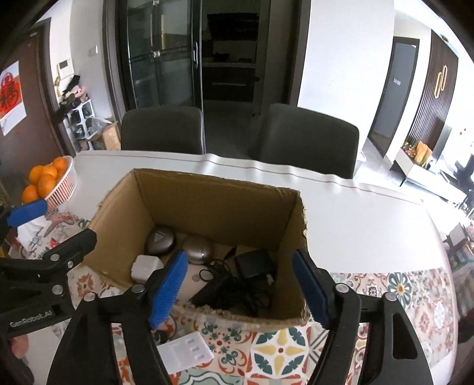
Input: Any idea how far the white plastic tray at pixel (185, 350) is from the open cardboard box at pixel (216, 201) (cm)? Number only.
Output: 21.9
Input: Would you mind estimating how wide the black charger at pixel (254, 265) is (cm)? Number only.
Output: 5.8
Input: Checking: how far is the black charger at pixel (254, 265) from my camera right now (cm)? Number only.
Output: 25.9
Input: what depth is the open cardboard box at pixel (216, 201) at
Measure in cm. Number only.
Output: 24.1
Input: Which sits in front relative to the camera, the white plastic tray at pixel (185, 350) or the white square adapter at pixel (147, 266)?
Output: white plastic tray
